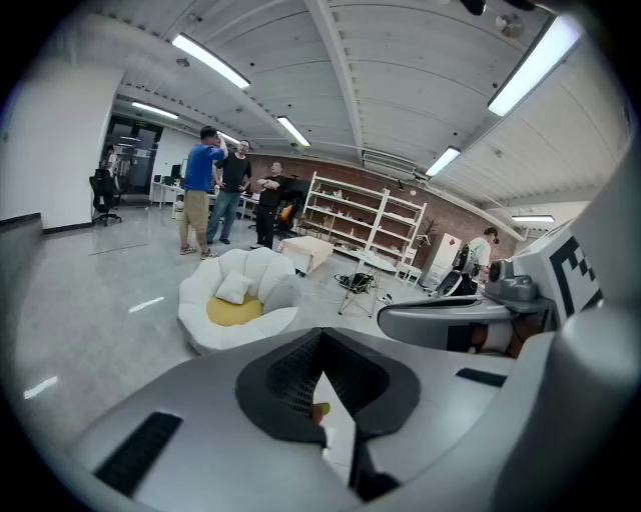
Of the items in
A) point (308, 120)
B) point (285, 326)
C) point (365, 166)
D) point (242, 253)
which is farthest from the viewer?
point (365, 166)

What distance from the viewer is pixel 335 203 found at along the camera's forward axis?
4.278 meters

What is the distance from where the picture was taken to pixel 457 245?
304.3cm

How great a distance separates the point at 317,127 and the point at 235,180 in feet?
7.629

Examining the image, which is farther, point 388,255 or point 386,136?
point 388,255

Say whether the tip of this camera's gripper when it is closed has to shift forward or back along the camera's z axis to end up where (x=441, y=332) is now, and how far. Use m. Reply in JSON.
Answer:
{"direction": "back", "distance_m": 0.021}

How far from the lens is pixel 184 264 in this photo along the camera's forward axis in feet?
4.751

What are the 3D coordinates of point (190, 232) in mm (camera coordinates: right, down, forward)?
(-2452, -436, 2353)

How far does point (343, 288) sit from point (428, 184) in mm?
3552

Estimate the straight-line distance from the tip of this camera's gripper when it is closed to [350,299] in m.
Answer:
1.928

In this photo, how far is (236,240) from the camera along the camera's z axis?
2.760 metres

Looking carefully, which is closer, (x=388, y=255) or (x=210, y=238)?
(x=210, y=238)

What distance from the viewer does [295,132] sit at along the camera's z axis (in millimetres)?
2649

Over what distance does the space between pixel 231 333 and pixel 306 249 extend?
1497mm

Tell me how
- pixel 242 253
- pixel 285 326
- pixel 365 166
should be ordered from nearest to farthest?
pixel 285 326
pixel 242 253
pixel 365 166

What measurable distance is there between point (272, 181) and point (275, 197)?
0.872ft

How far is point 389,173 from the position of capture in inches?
140.73

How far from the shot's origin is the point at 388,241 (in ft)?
13.406

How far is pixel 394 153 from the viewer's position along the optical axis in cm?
293.3

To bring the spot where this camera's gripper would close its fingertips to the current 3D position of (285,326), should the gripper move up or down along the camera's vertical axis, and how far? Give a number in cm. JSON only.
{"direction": "down", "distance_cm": 32.6}

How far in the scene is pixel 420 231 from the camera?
145.90 inches

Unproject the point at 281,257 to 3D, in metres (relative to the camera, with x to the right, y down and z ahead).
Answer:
(-0.285, 0.016, 1.119)

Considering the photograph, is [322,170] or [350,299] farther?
[322,170]

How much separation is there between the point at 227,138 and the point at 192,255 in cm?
414.6

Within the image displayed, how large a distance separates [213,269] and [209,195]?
2512 millimetres

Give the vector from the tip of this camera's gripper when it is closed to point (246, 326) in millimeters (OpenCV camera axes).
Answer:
(-398, 329, 611)

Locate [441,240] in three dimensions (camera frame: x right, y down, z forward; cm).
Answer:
(310.4, -38.1, 326.1)
